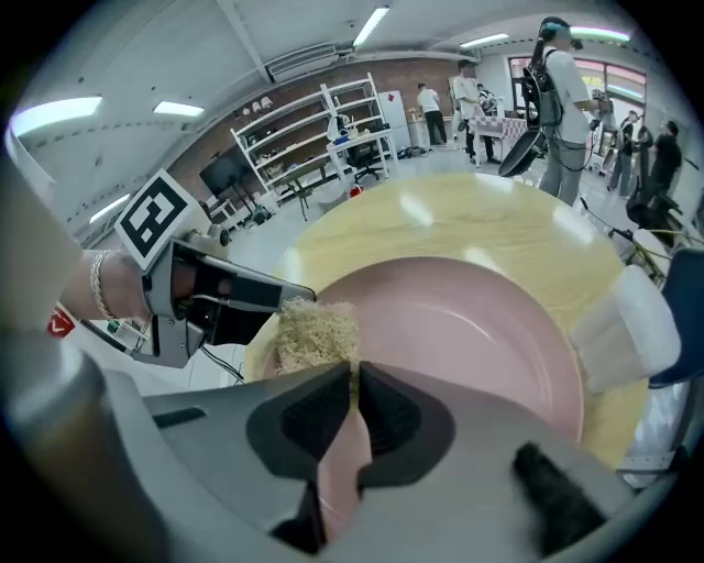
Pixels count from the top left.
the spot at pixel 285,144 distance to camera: 3.08 m
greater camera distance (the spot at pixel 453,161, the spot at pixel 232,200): the spot at pixel 232,200
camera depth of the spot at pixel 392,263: 0.20 m
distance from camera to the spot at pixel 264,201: 3.40 m
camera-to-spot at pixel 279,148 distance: 3.07 m
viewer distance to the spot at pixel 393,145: 1.81 m
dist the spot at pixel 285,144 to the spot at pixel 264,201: 1.47 m
